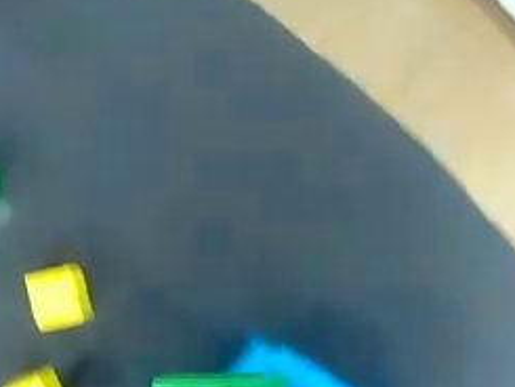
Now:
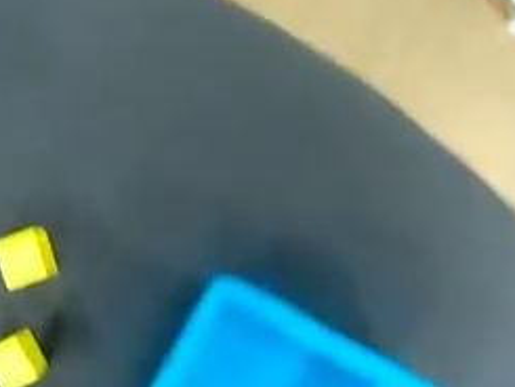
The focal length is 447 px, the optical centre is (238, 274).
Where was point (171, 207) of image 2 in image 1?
[215, 259]
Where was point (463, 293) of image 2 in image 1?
[486, 368]
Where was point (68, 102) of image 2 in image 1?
[116, 131]
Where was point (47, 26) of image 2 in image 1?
[100, 43]
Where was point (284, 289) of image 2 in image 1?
[319, 354]
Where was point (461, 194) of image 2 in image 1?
[497, 272]
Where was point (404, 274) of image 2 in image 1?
[434, 347]
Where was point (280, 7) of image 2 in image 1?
[317, 36]
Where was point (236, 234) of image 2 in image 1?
[279, 295]
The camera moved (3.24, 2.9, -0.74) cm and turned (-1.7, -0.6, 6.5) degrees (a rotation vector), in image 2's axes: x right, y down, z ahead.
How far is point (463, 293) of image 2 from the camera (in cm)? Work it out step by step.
Match in image 1: (486, 368)
Lens distortion: too large to triangulate
Estimated depth ≈ 32.9 cm
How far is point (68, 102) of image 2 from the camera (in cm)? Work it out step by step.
Match in image 1: (116, 131)
Lens distortion: too large to triangulate
Estimated depth ≈ 28.5 cm
